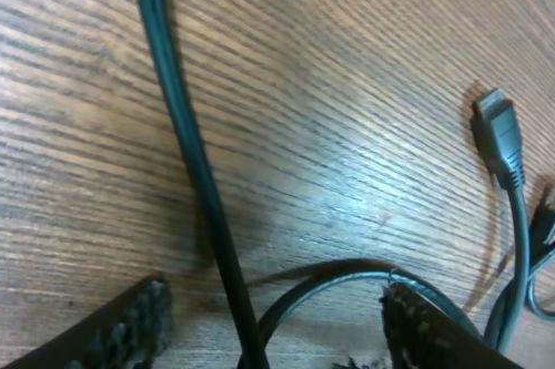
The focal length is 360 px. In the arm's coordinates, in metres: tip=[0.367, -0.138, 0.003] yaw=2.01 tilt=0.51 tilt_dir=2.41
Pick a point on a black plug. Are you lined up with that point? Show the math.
Black plug: pixel (495, 126)
Spot straight below the gripper: (249, 267)
Offset right in the picture ≈ 0.099 m
Offset up in the picture ≈ 0.039 m
Picture right, in the arm's axes = (cos(yaw), sin(yaw)) = (cos(2.01), sin(2.01)) = (-0.425, 0.905)
Picture up, in the arm's axes = (-sin(yaw), cos(yaw)) = (-0.905, -0.425)
Move = offset right * picture right + offset up * picture up = 0.099 * (-0.425, 0.905) + 0.039 * (-0.905, -0.425) = (-0.077, 0.073) m
Target = tip + move = (0.367, -0.138) + (-0.077, 0.073) = (0.290, -0.065) m
Distance to move = sqrt((-0.077)^2 + 0.073^2) = 0.106 m
Lined up (within 0.02 m)? 0.106 >= 0.02, so no
